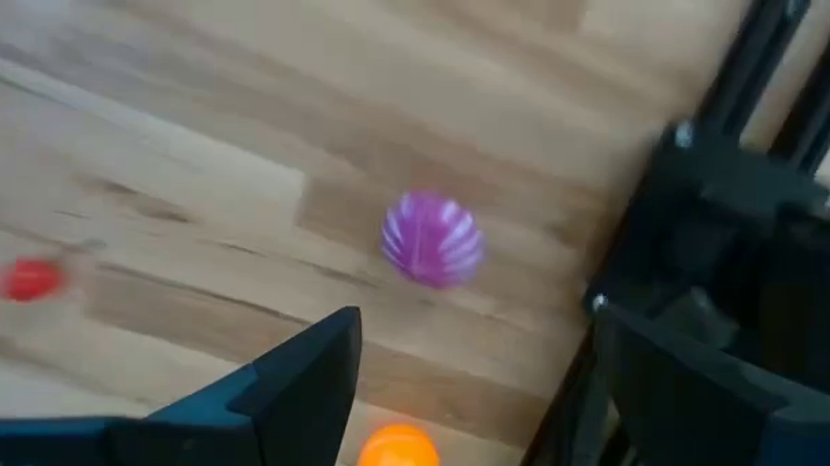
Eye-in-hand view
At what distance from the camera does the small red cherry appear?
Relative to the camera, the small red cherry sits at a depth of 9.8 inches.
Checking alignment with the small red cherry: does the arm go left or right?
With the gripper as reference, the small red cherry sits to the left.
